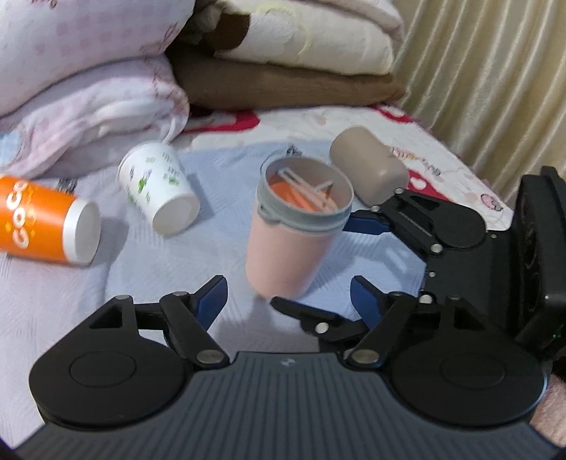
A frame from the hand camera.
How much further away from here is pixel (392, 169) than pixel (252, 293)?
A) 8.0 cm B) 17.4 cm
A) 8.0 cm
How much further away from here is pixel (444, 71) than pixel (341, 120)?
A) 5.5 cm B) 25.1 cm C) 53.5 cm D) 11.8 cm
B) 25.1 cm
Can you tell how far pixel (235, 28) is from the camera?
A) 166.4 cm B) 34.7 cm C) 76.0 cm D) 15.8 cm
B) 34.7 cm
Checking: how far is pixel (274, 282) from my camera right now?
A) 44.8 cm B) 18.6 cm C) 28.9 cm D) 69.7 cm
B) 18.6 cm
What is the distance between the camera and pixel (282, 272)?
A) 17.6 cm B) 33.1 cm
A) 17.6 cm
